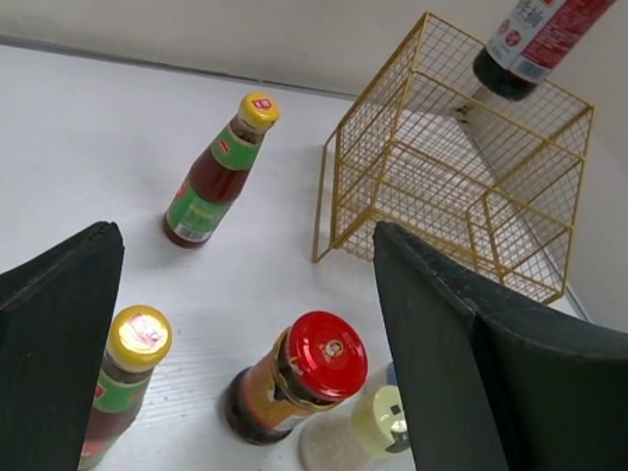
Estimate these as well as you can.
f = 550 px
What is the Euclidean distance from the gripper fingertips to the yellow-capped bottle @ <213, 185>? [meters] Answer in a sentence.
Answer:
The distance from the fingertips to the yellow-capped bottle @ <213, 185> is 0.348 m.
How far ahead, along the approach direction, is the red-lidded jar @ <315, 366> from the gripper fingers? [meters] Answer in a sentence.
Answer:
Counting only the direction the gripper points, the red-lidded jar @ <315, 366> is ahead of the jaw tips by 0.052 m.
In this wrist-cam shot, is the red-lidded jar @ <315, 366> on the left or the right side of the fingers? Answer in a sentence.
Answer:
To reach the red-lidded jar @ <315, 366>, the hand has to go right.
